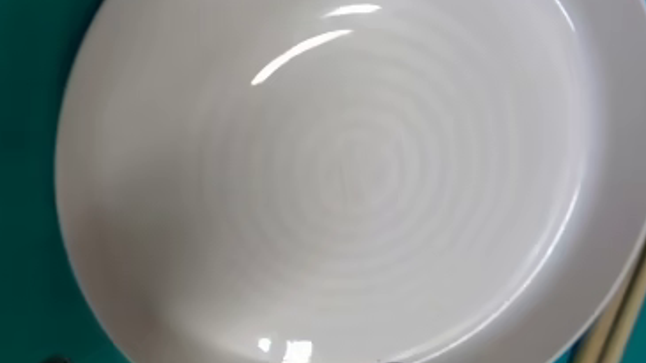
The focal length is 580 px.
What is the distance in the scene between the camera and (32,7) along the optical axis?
0.158 metres

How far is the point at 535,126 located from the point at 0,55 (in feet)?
0.560

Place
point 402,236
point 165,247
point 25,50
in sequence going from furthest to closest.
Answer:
point 402,236 → point 165,247 → point 25,50

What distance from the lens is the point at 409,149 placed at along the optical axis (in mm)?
194

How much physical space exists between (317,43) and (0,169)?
106mm

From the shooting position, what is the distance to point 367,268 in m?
0.202

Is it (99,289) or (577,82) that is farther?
(577,82)

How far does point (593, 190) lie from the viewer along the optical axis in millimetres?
207

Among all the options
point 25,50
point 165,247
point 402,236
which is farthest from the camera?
point 402,236

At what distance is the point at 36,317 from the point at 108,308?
0.037 m

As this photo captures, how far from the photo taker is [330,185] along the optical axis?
0.191 metres

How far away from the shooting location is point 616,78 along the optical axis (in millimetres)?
192

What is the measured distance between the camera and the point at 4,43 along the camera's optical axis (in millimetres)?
158

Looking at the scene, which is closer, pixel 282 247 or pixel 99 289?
pixel 99 289

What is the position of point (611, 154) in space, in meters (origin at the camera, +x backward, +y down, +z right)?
(-0.202, -0.008, 0.091)

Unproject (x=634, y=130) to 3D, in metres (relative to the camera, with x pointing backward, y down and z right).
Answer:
(-0.196, -0.016, 0.095)

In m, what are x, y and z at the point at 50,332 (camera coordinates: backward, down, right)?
(-0.187, 0.052, -0.094)

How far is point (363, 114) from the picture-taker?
0.187 meters

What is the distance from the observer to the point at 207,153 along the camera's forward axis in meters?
0.178

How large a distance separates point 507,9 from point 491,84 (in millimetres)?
23

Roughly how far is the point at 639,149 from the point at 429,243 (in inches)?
2.76

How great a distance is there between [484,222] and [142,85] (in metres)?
0.123

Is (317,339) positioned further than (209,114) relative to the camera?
Yes
